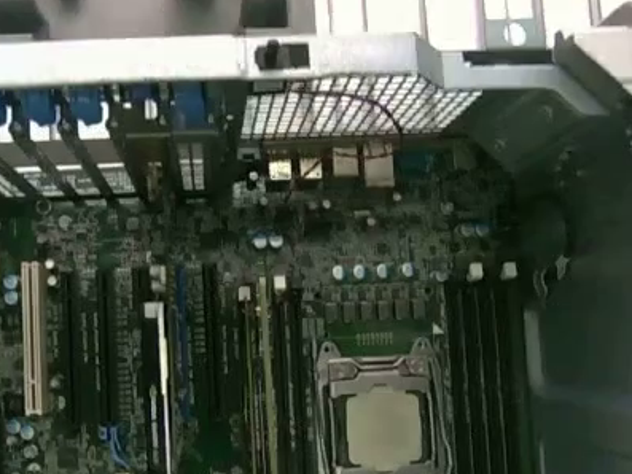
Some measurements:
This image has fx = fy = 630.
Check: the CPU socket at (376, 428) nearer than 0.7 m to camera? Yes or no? Yes
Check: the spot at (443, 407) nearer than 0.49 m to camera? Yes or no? Yes
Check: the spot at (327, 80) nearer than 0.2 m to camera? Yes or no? No
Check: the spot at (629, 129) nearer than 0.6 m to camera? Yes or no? Yes
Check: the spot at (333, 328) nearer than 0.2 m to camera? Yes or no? No
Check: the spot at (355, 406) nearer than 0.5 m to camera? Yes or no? Yes
